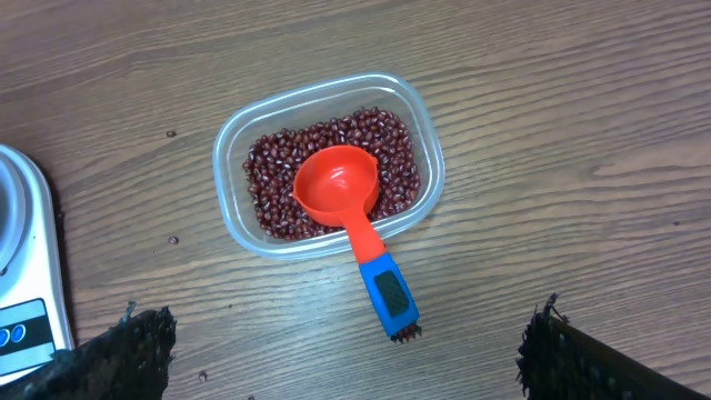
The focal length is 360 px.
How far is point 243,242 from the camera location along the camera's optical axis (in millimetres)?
248

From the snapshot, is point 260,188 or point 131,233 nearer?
point 260,188

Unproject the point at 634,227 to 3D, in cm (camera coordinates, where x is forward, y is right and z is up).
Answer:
(29.9, 23.6, -2.4)

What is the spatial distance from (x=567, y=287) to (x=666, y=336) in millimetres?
81

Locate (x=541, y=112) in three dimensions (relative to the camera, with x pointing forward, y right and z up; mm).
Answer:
(321, 169, 76)

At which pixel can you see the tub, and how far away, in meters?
[228, 182], 0.261 meters

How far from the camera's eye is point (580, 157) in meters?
0.31

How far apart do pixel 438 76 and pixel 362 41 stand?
80mm

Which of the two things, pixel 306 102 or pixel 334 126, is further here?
pixel 334 126

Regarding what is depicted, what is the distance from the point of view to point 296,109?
0.27 metres

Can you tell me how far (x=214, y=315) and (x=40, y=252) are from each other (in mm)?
162

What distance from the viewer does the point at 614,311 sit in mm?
289

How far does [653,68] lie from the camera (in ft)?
1.05

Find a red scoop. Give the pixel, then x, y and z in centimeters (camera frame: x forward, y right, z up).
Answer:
(337,182), at (29.3, -1.3, 1.3)

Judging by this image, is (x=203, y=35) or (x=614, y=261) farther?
(x=203, y=35)

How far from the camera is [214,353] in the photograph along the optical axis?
309 mm

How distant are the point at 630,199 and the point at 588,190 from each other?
3.4 cm

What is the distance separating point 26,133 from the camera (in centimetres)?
35.7

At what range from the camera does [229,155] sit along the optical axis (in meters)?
0.27
